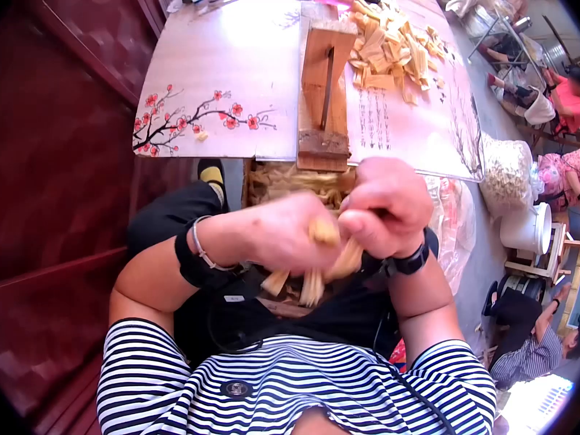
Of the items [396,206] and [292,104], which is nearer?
[396,206]

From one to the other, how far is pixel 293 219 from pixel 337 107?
0.521 ft

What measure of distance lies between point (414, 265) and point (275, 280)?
0.522 feet

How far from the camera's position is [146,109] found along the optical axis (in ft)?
0.780

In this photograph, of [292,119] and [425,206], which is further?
[292,119]

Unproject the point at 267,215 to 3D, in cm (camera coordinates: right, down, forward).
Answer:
(-1.9, -0.2, 18.3)

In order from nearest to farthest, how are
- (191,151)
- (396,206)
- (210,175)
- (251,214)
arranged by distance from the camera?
(396,206), (251,214), (191,151), (210,175)

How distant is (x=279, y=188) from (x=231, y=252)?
0.340 meters

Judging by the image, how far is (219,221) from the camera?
0.643 ft

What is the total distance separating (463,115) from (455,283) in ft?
1.726

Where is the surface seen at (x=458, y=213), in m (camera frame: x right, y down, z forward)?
(0.496, -0.003, 0.519)

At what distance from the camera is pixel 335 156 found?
0.242 meters

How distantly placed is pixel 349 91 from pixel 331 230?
0.208 metres

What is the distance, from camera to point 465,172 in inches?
11.85

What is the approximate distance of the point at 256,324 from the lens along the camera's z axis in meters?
0.383

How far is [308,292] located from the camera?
18.9cm

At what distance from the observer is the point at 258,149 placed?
0.258 m

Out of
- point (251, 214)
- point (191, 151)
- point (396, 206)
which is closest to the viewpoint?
point (396, 206)

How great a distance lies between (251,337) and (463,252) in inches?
25.53

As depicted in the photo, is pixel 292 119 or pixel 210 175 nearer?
pixel 292 119

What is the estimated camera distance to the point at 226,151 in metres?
0.254

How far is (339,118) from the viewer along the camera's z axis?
0.803 ft

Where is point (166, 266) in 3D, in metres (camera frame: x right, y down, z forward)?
(-0.143, 0.059, 0.226)
